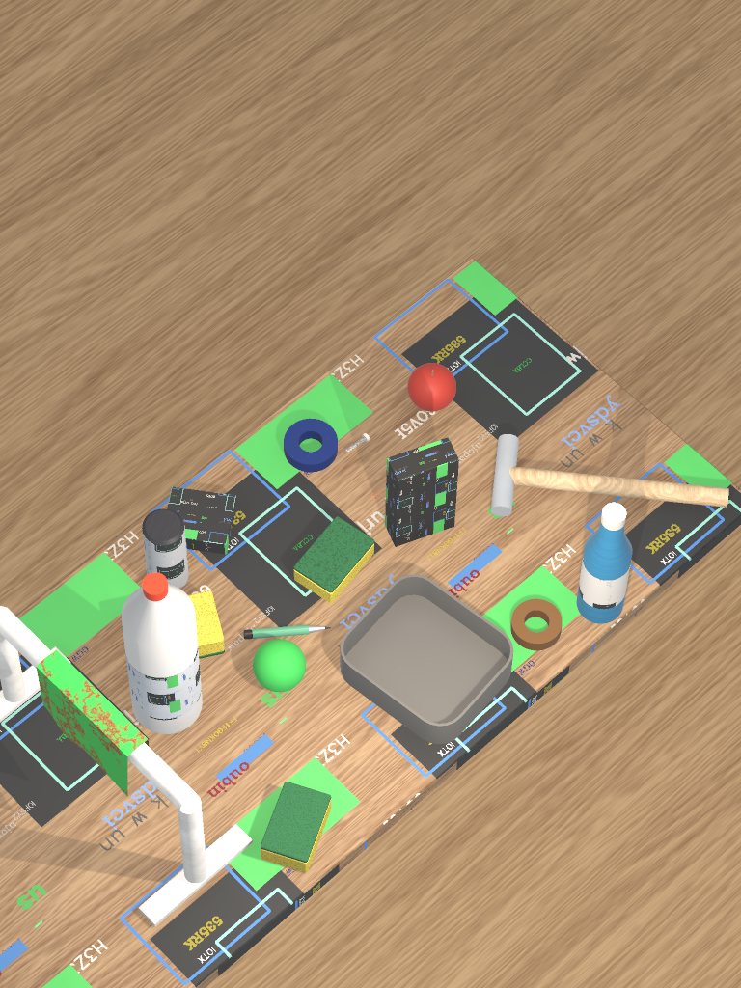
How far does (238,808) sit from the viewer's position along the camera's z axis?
3788 mm

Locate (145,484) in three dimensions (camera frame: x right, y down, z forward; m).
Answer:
(-0.363, -0.015, 4.950)

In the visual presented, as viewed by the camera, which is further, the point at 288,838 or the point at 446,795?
the point at 446,795

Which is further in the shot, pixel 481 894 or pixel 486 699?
pixel 481 894

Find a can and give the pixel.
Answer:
(166,546)

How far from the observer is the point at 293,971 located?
4533 mm

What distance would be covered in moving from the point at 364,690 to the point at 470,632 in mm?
162

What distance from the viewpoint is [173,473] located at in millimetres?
4961

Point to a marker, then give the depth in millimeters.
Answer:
(282, 631), 3899 millimeters

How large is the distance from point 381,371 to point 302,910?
921mm

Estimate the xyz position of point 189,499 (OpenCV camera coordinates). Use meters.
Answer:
(-0.234, 0.007, 3.977)

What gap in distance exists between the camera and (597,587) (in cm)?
384.3

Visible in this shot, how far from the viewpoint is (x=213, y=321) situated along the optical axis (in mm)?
5110

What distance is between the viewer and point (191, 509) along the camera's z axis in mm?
3969

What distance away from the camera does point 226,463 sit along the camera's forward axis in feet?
13.245

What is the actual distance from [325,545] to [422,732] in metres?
0.284

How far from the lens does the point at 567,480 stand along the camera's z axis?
400.1cm

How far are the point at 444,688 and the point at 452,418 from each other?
0.402m

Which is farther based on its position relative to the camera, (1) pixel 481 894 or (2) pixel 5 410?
(2) pixel 5 410
